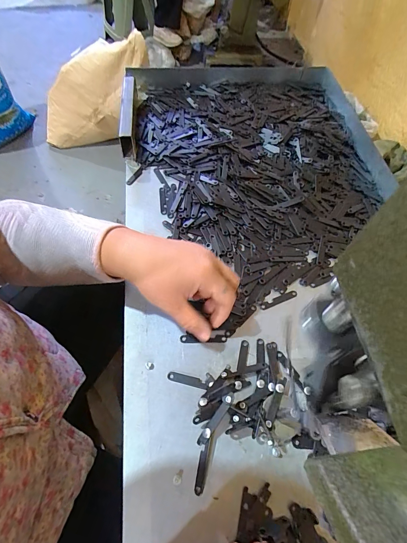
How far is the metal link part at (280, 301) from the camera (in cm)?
36.2
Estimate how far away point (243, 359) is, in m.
0.32
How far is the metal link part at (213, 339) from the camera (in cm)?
33.3
